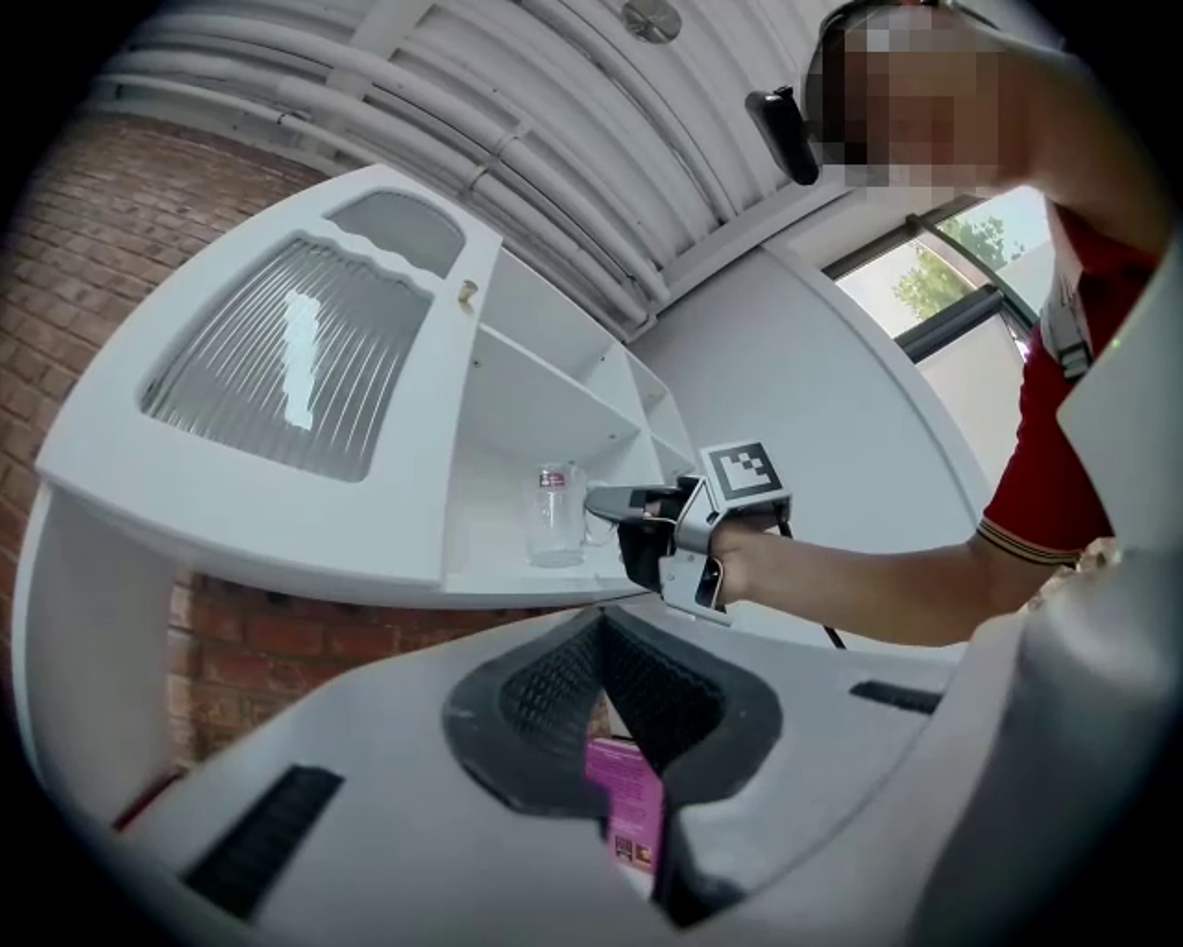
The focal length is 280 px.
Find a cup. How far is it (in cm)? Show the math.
Location: (551, 515)
Opposite edges: (569, 465), (569, 566)
Size in pixels = 566 - 465 = 101 px
Physical size ≈ 10.8 cm
Depth = focal length · physical size / size in pixels = 280 · 10.8 / 101 = 29.9 cm
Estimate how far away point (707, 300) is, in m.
1.356
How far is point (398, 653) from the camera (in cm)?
33.9
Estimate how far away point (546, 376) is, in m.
0.432
